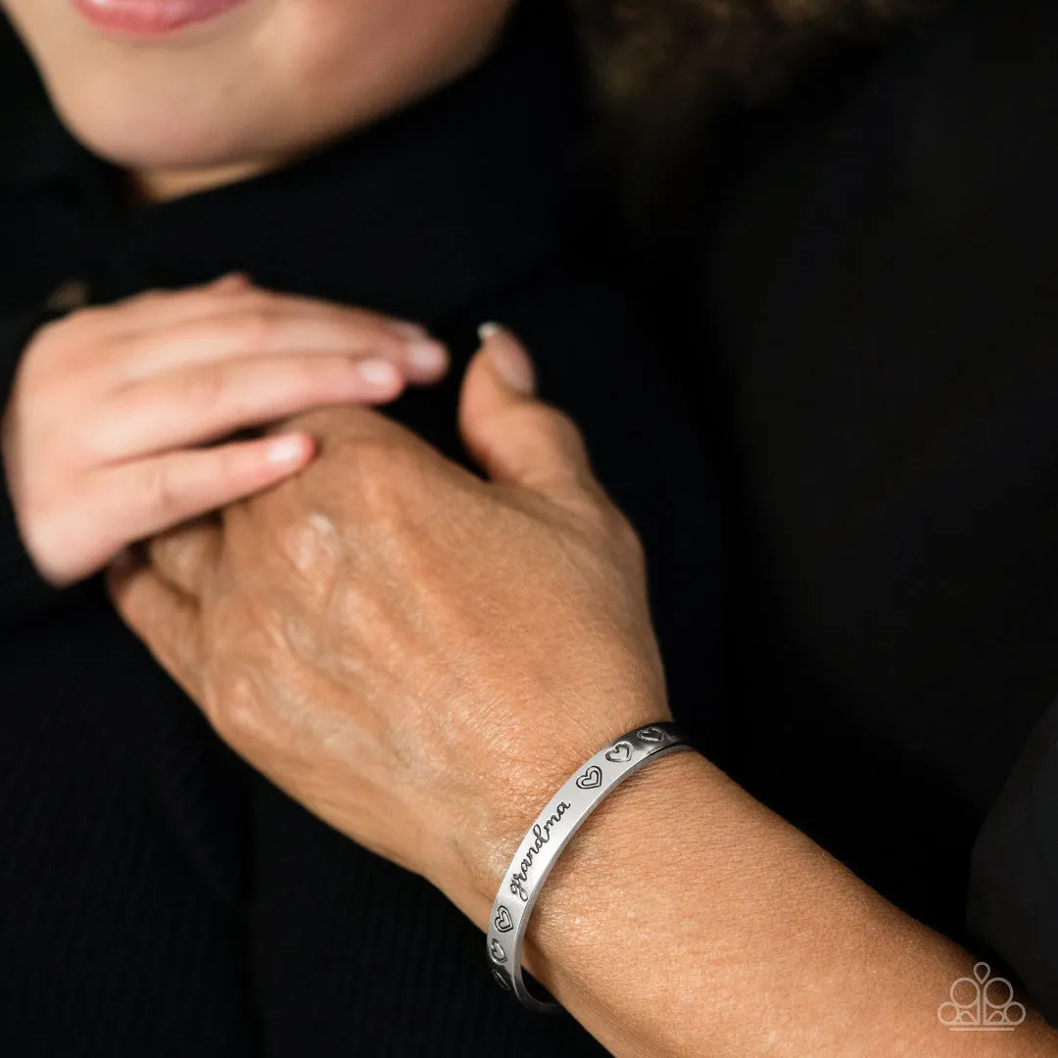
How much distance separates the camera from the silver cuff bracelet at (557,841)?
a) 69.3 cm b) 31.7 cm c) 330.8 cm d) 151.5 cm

b

